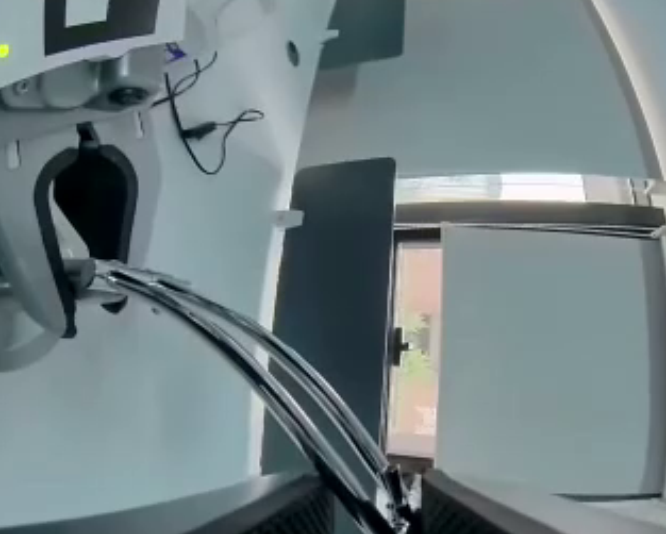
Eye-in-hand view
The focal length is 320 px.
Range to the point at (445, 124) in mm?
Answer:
900
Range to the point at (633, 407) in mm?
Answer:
524
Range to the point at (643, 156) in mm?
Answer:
650
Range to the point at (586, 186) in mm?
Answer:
741
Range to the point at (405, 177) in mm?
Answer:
899
